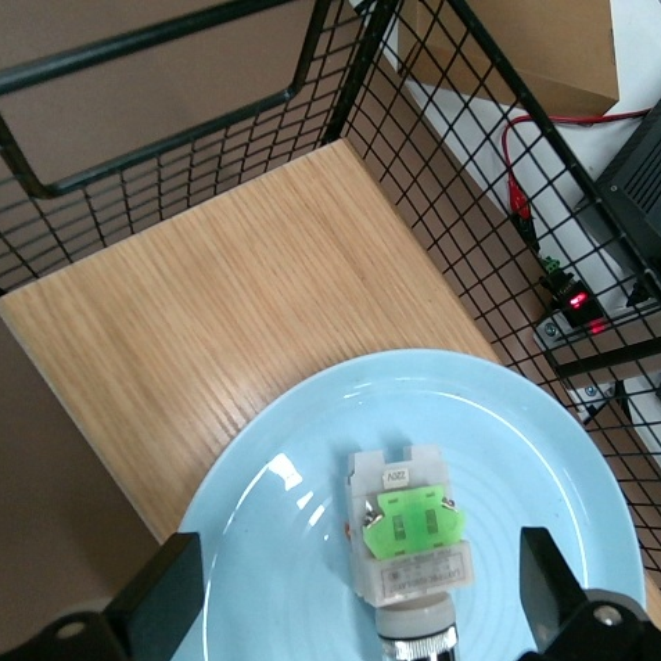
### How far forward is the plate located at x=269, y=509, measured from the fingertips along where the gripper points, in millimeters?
approximately 29 mm

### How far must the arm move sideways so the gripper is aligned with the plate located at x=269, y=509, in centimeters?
left: 3.6 cm

